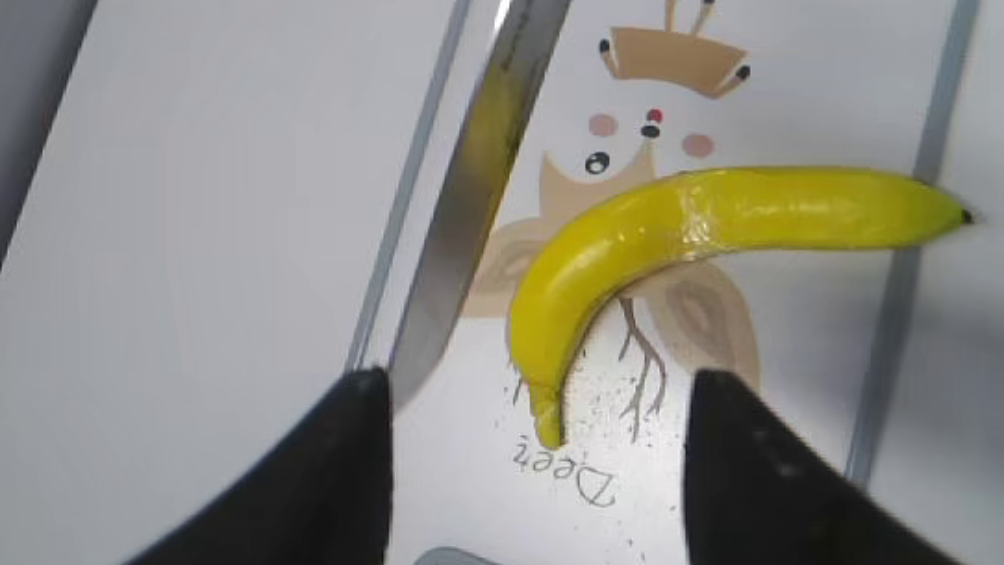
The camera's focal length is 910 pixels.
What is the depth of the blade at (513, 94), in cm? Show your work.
Actual size ≈ 2.8 cm
Edge pixels: (479, 82), (533, 101)
Size in the image = sqrt((533 - 479)^2 + (101 - 82)^2) = 57 px
Depth = focal length * actual size / size in the image = 910 * 2.8 / 57 = 44.7 cm
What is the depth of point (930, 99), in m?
0.37
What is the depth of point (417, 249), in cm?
42.4
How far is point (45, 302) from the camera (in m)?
0.49
